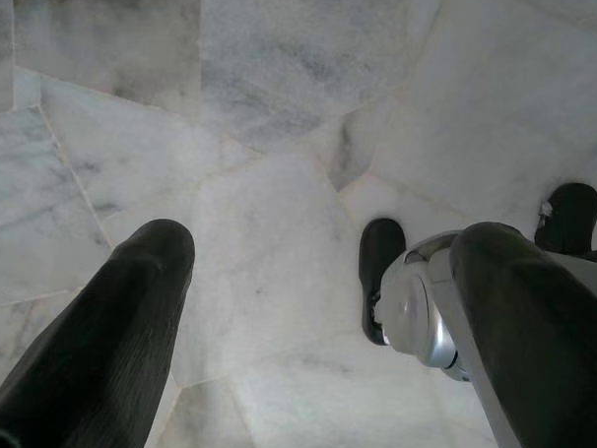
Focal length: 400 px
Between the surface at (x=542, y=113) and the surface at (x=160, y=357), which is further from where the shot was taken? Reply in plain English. The surface at (x=542, y=113), it's more distant.
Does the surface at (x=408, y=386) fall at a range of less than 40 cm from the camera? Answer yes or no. No.
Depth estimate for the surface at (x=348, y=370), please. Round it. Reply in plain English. It's 63 cm away.
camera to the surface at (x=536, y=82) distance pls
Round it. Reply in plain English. Close to 57 cm.
